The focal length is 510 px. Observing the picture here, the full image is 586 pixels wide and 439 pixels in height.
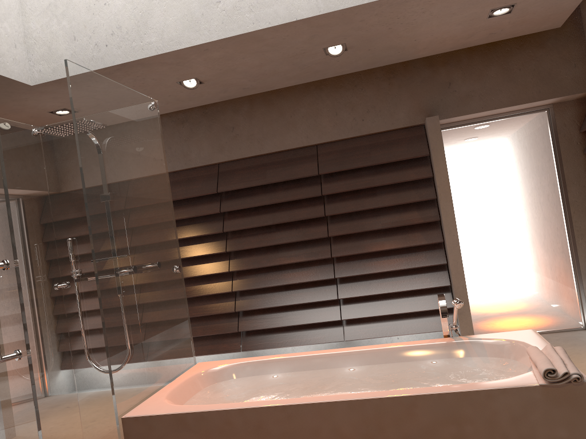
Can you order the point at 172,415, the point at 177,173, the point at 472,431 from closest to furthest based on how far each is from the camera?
1. the point at 472,431
2. the point at 172,415
3. the point at 177,173

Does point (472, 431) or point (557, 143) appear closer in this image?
point (472, 431)

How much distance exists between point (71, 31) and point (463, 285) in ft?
11.4

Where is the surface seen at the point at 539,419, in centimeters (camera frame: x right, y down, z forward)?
(95, 77, 196)

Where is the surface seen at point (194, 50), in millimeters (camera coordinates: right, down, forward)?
(-639, -1104, 3303)

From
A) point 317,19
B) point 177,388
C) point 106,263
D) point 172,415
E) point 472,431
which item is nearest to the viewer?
point 472,431

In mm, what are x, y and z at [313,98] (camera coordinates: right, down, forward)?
(192, -1116, 4657)

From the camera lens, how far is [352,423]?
2118 mm

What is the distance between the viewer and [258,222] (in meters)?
4.72

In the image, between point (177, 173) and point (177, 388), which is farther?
point (177, 173)

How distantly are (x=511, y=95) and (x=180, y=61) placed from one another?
9.00 ft

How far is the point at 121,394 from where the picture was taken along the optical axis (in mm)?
2408

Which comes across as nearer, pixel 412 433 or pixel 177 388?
pixel 412 433

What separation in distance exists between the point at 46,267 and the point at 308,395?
1.95m

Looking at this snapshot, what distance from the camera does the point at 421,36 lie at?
146 inches

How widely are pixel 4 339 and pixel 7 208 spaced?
560 mm

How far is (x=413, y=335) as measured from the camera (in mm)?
4578

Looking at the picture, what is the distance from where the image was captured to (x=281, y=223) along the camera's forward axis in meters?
4.67

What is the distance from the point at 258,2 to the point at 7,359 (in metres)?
2.39

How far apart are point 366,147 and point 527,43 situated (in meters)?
1.58

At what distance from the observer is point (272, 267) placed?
4.77 m

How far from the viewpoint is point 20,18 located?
3493mm

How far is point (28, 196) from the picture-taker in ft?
10.7
